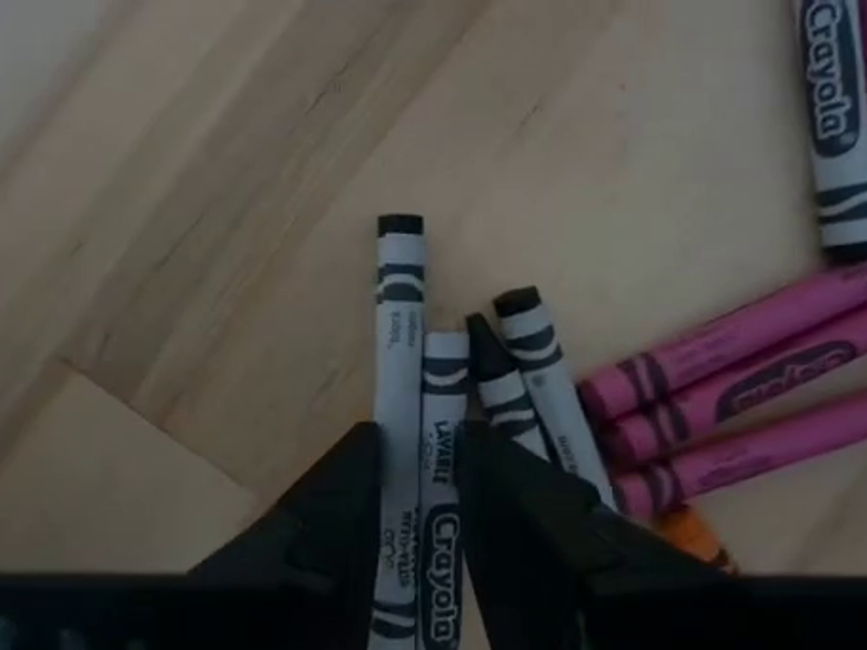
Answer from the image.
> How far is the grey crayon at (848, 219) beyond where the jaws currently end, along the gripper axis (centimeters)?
1.6 centimeters
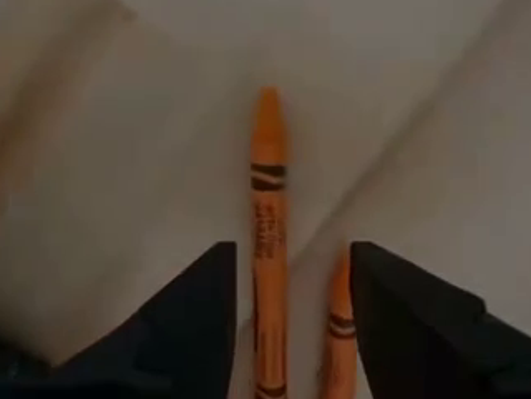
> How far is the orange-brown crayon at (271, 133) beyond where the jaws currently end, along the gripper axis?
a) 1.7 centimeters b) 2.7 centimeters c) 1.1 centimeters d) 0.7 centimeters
b)
